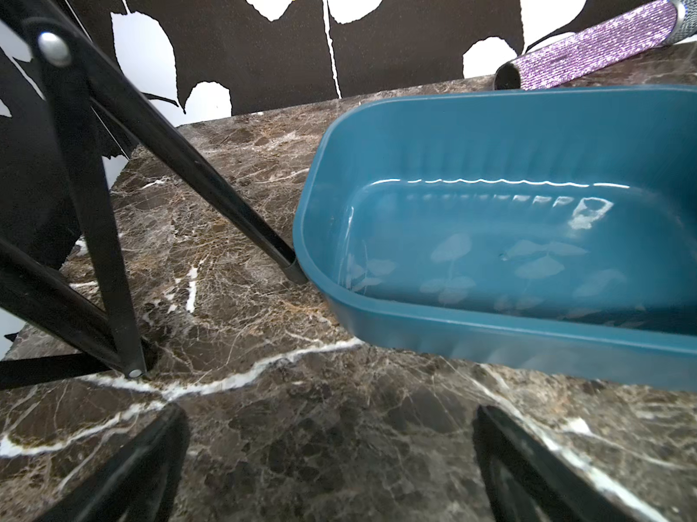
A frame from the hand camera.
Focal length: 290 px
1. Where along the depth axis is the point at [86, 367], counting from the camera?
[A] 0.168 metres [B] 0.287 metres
A
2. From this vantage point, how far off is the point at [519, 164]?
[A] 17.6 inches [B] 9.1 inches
B
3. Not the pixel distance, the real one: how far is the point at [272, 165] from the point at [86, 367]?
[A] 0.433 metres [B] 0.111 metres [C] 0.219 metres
C
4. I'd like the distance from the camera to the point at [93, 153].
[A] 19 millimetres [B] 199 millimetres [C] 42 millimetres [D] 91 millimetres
D
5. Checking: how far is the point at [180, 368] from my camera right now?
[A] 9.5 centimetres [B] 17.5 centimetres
B
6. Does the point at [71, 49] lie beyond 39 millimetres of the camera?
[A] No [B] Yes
B
